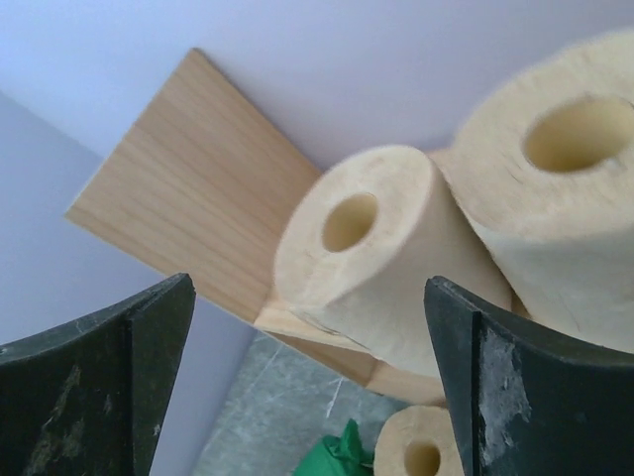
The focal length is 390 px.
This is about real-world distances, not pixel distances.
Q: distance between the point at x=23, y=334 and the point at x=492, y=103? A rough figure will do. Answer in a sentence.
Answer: The segment joining the point at x=23, y=334 and the point at x=492, y=103 has a length of 0.72 metres.
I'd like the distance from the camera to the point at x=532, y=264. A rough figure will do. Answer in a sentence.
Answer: In camera coordinates, the point at x=532, y=264 has a depth of 0.15 metres.
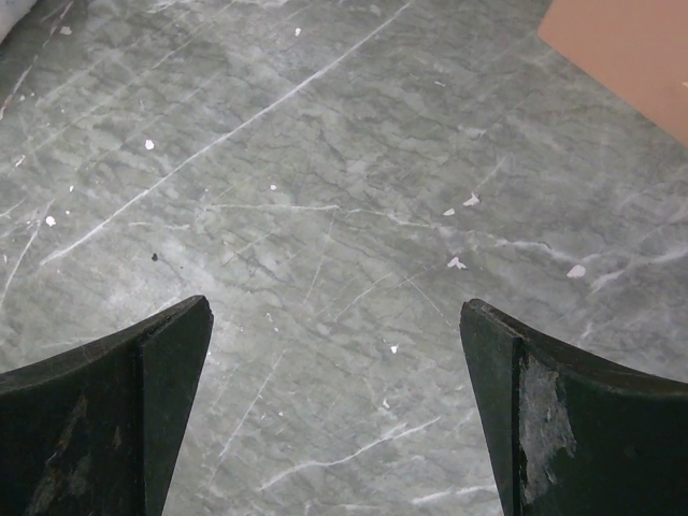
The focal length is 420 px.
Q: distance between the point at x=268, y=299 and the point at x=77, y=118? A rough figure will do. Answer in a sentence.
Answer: The segment joining the point at x=268, y=299 and the point at x=77, y=118 has a length of 0.20 metres.
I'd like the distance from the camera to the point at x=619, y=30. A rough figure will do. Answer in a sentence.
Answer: In camera coordinates, the point at x=619, y=30 has a depth of 0.22 metres.
